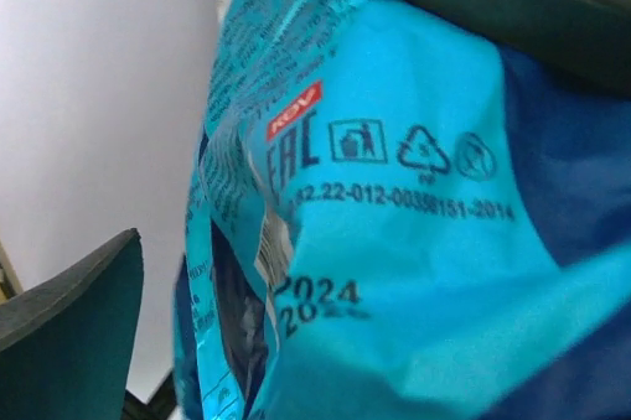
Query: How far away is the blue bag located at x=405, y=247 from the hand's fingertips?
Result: About 9 centimeters.
